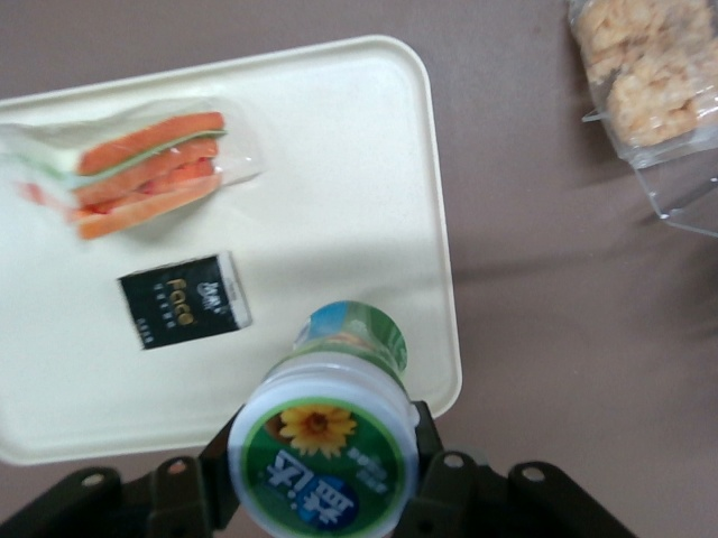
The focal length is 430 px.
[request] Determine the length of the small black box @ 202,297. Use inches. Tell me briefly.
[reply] 2.9 inches, roughly.
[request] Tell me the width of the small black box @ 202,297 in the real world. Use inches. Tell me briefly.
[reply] Around 2.0 inches across.
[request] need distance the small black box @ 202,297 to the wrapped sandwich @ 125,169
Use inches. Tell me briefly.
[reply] Around 3.8 inches.
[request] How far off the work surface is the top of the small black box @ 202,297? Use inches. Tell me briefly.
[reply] Its top is 1.2 inches up.
